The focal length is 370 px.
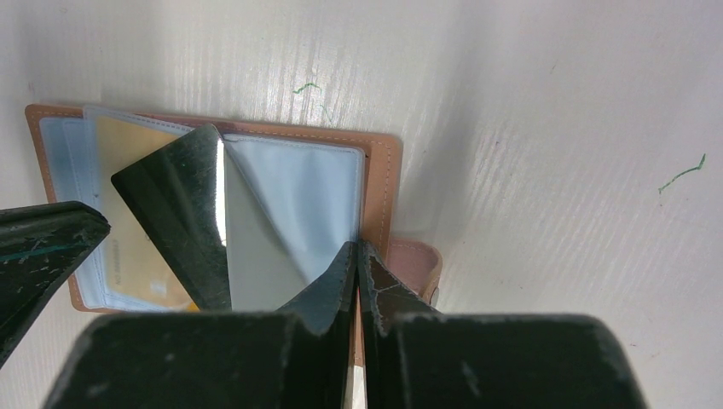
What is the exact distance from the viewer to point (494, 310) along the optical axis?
0.506 feet

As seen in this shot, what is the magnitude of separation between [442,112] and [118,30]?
0.421 feet

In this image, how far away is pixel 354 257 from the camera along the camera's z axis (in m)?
0.121

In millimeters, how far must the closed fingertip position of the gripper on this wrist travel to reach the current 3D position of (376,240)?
9

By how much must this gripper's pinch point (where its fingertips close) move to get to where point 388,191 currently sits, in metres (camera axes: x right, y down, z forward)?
(0.013, -0.022, -0.006)

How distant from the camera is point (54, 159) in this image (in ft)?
0.508

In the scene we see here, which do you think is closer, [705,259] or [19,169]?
[705,259]

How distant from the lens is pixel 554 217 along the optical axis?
137mm

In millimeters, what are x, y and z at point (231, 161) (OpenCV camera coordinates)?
(-48, -17, 138)

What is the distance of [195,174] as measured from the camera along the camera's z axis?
0.141m

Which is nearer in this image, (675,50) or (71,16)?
(675,50)

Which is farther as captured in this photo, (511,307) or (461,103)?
(511,307)

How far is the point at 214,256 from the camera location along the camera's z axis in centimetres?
15.3

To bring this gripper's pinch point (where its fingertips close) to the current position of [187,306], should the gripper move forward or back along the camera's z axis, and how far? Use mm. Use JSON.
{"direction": "forward", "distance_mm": 20}

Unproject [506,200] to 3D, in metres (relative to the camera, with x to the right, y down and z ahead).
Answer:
(0.055, -0.002, 0.138)

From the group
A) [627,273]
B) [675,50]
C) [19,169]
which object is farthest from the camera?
[19,169]

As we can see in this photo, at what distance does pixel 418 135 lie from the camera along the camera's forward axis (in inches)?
5.33

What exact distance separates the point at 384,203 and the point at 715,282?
0.125 m

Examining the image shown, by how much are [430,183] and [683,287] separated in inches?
4.03

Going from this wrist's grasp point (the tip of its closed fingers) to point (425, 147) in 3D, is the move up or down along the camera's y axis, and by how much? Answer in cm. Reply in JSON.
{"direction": "up", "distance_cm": 3.8}

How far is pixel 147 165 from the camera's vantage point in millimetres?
143

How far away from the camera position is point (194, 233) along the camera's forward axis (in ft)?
0.493

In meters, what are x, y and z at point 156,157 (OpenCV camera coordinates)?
(-0.078, -0.019, 0.141)

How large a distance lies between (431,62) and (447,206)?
5.3cm

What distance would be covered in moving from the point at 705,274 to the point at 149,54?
226mm

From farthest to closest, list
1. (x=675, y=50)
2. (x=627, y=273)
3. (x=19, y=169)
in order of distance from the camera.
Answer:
(x=19, y=169), (x=627, y=273), (x=675, y=50)

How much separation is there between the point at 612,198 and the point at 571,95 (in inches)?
1.59
